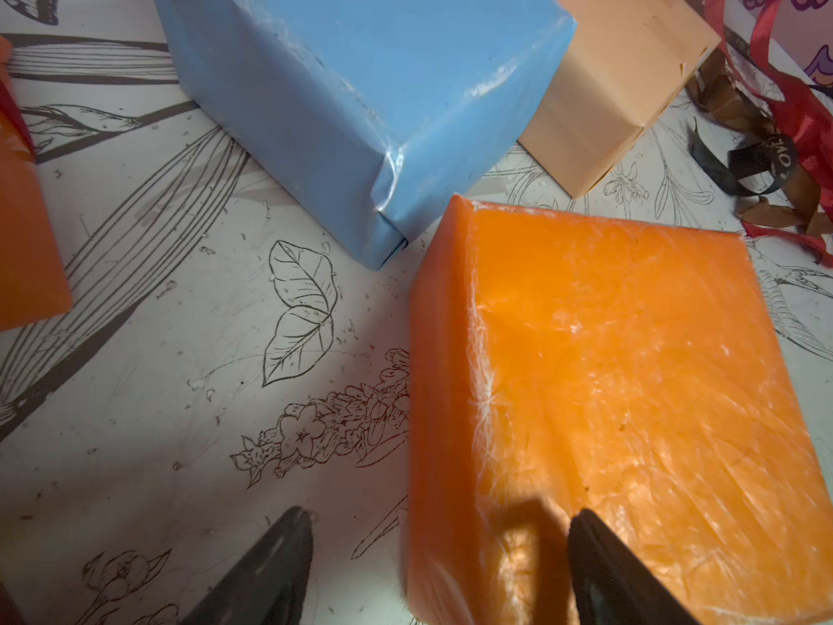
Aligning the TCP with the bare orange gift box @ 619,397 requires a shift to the right.
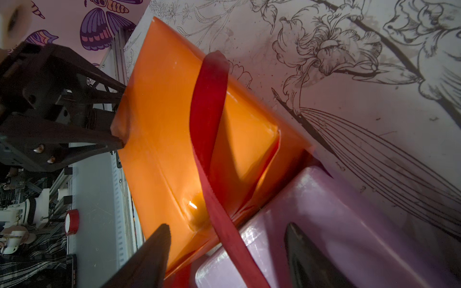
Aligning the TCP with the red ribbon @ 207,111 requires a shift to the left.
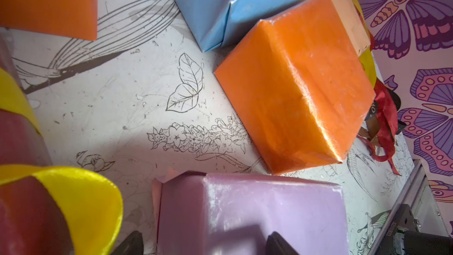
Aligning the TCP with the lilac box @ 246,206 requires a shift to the right.
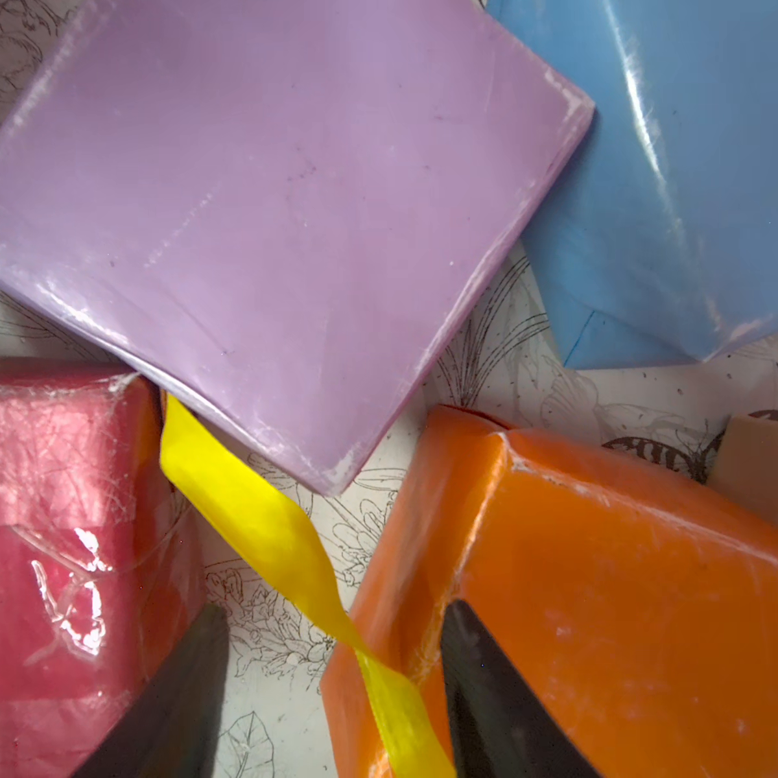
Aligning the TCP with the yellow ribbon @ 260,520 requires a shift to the left.
